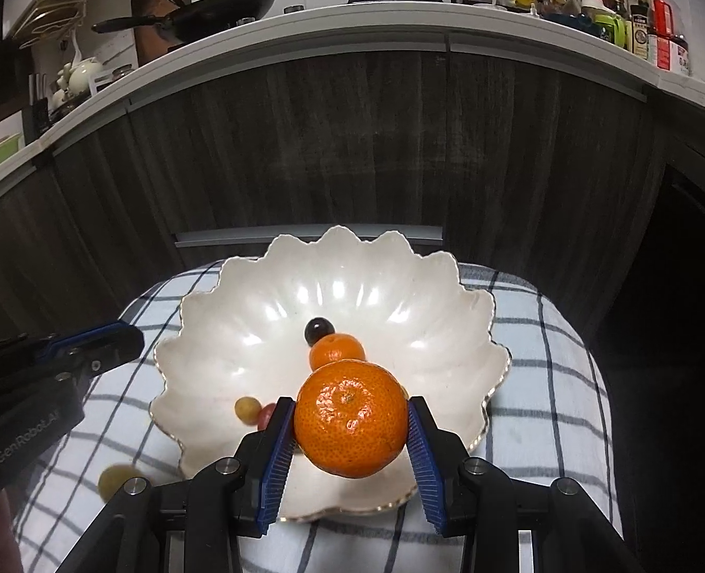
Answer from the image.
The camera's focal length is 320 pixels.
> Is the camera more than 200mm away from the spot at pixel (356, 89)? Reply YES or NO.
YES
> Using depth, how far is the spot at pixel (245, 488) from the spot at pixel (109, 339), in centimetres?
11.4cm
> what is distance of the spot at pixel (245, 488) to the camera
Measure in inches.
2.5in
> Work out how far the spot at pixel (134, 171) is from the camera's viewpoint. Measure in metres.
0.554m
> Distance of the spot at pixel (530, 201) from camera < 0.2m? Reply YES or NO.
NO
